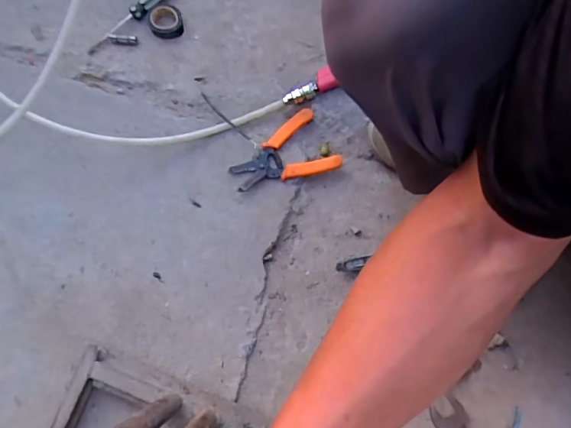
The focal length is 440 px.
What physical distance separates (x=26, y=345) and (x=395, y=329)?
54.2 centimetres

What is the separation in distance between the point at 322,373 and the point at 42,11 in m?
0.761

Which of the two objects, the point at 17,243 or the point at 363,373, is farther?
the point at 17,243

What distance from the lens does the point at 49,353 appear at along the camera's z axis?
590 millimetres

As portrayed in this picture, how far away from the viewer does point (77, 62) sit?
693 mm

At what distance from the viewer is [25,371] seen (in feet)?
1.920

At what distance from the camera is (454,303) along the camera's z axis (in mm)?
262

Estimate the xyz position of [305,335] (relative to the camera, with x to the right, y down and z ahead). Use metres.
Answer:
(0.027, 0.165, 0.595)

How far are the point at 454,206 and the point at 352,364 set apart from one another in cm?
11.3

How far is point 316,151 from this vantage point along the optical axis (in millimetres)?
663

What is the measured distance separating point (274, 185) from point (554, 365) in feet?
1.431

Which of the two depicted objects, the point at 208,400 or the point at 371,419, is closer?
the point at 371,419

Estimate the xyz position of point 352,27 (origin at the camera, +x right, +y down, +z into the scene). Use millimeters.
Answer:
(37, -103, 243)

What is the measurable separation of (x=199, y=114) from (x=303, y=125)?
0.529 ft

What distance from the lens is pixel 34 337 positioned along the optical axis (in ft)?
1.955

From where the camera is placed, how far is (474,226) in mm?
256

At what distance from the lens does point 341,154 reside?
660 mm

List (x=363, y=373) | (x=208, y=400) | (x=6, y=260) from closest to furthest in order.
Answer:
1. (x=363, y=373)
2. (x=208, y=400)
3. (x=6, y=260)

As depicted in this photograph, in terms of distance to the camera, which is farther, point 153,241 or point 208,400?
point 153,241

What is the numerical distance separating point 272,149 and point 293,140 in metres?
0.038

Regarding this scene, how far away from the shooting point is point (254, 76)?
0.695 m

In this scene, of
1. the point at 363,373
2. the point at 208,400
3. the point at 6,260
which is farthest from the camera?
the point at 6,260

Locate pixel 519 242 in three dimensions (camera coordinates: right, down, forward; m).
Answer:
(0.137, 0.017, 0.257)
